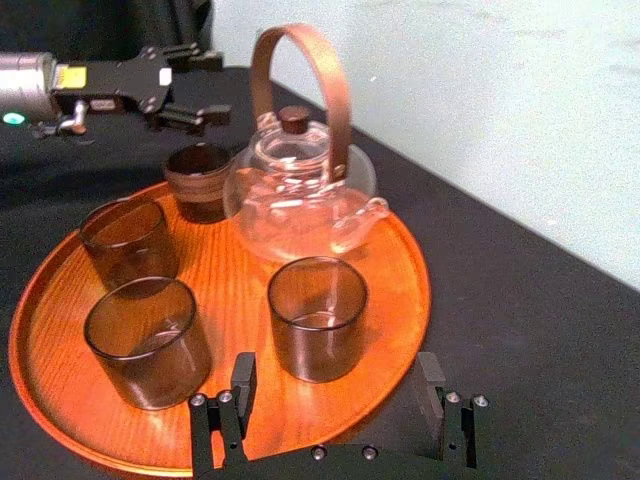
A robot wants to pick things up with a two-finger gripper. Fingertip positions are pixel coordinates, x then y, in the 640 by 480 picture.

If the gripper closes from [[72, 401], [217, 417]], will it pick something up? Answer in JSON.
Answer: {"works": false, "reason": "slips"}

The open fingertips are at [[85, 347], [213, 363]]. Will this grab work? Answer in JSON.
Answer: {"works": true}

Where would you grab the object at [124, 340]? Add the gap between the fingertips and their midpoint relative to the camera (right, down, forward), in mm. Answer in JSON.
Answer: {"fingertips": [[82, 376], [216, 313]], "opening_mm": 88, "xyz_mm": [-110, 63, 258]}

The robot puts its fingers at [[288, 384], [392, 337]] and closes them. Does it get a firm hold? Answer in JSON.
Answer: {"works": false, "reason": "slips"}

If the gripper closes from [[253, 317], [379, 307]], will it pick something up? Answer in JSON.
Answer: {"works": true}

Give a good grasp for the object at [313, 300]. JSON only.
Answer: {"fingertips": [[255, 316], [379, 314]]}

